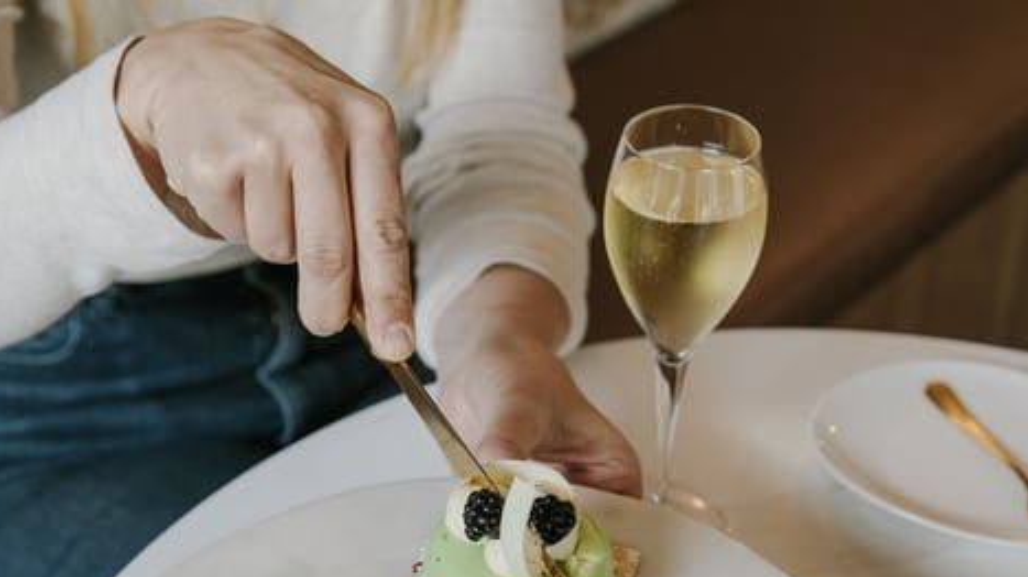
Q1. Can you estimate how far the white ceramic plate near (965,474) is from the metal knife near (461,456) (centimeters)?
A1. 26.7 cm

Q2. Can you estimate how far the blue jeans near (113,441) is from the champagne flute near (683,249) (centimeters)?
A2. 39.1 cm

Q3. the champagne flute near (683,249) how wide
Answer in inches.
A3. 2.6 in

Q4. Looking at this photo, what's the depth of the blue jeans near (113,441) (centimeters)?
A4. 118.6 cm

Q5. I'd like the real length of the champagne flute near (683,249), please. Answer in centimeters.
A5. 17.4 cm

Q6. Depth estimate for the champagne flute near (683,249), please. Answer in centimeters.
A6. 93.2 cm

